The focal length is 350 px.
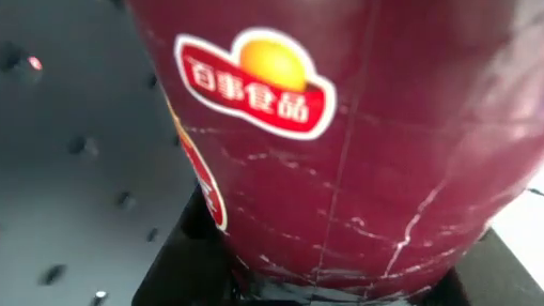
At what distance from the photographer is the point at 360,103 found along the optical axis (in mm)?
36

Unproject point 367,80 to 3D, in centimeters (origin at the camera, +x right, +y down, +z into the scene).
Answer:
(1.0, -0.7, 3.5)

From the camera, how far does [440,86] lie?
0.111 ft

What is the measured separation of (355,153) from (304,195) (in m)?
0.011

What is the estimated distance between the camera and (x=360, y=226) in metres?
0.051

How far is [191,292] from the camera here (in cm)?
7.0

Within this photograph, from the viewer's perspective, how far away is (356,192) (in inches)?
1.80

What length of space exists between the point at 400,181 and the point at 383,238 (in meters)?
0.013

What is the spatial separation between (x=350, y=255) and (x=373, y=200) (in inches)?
0.58

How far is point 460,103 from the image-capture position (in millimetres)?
35

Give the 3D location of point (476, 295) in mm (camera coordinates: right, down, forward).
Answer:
(39, 28, 65)

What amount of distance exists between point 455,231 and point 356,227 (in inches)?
0.61

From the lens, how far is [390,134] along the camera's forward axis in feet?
0.126

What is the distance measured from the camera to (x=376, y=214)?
4.8 cm

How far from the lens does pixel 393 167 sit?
0.137ft

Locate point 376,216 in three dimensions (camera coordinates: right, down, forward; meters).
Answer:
(0.015, 0.009, 0.049)
